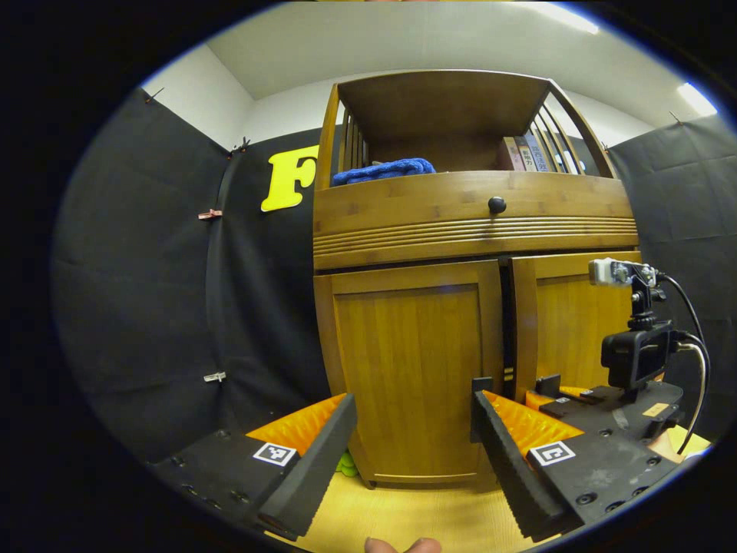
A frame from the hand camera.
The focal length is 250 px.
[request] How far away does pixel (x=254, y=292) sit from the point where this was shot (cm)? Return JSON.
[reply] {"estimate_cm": 89.1}
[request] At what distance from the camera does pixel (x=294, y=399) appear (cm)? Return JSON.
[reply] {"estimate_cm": 87.7}
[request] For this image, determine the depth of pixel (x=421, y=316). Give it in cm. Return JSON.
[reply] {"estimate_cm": 34.4}
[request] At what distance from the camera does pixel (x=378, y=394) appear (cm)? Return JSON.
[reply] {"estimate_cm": 35.8}
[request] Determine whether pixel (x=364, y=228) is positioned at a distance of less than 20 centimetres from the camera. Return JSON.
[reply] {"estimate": false}
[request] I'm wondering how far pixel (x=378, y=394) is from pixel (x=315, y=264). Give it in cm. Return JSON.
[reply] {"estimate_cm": 25.6}
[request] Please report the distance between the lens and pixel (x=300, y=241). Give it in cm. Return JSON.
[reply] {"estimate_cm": 86.9}
